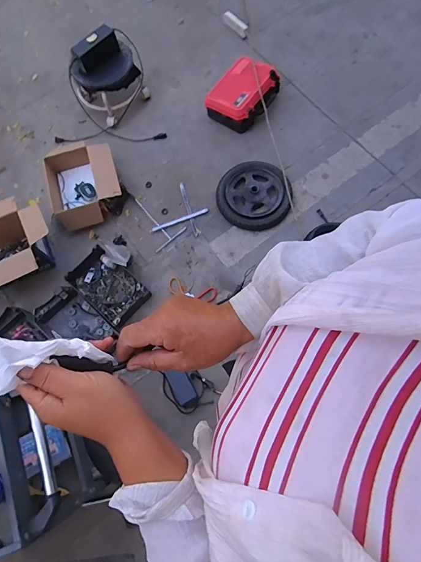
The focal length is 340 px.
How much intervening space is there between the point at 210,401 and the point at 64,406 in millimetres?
1154

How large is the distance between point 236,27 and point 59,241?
1655mm

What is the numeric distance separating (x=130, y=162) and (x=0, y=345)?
167.5 cm

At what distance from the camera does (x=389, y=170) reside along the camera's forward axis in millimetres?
1742

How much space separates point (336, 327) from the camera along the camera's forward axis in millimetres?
252

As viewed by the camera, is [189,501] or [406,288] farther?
[189,501]

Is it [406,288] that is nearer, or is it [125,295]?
[406,288]

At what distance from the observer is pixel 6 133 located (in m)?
1.96

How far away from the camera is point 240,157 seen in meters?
1.76

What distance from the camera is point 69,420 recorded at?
1.007 feet

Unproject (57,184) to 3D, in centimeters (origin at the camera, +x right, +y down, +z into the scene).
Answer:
(-76.7, -48.0, 175.6)

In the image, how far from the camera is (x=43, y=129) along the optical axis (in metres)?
1.92

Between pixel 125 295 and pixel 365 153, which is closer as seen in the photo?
pixel 125 295

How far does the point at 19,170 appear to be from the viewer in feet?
6.14

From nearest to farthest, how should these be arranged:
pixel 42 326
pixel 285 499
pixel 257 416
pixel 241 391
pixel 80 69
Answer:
1. pixel 285 499
2. pixel 257 416
3. pixel 241 391
4. pixel 42 326
5. pixel 80 69

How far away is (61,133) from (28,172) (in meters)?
0.28

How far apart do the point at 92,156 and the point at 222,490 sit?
1734 millimetres

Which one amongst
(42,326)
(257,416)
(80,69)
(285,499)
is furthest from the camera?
(80,69)

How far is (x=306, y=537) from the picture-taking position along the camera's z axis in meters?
0.20

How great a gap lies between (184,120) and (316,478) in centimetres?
195.8

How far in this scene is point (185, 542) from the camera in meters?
0.31

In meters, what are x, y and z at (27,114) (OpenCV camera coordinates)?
(-1.011, -0.917, 1.954)

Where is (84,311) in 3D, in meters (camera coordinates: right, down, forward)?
(-0.556, 0.138, 1.529)
